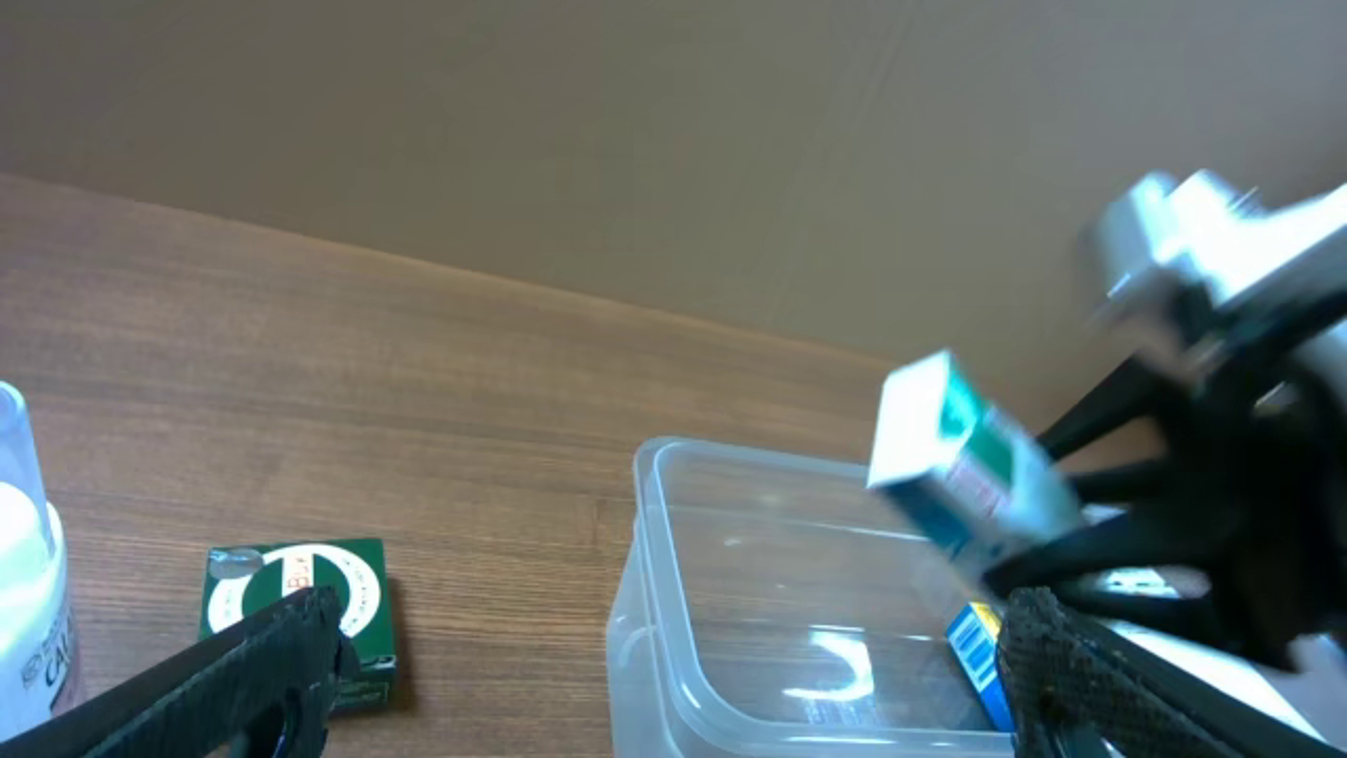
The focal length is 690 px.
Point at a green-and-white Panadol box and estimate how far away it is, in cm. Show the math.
Pixel: (964, 472)
Endpoints: (883, 392), (1031, 544)
Size in pixels = √((1031 − 883)² + (544 − 392)²) = 212 px
Physical size ≈ 6.6 cm
Depth = focal length × physical size ÷ size in pixels = 690 × 6.6 ÷ 212 = 21.5 cm
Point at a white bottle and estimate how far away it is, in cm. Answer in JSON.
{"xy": [38, 672], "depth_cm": 15.4}
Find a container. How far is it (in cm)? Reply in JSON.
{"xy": [792, 596], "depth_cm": 34.9}
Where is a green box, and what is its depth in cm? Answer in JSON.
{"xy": [264, 575], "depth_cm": 25.5}
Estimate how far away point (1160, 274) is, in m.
0.156
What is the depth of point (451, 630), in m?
0.285
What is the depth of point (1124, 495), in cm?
23.8
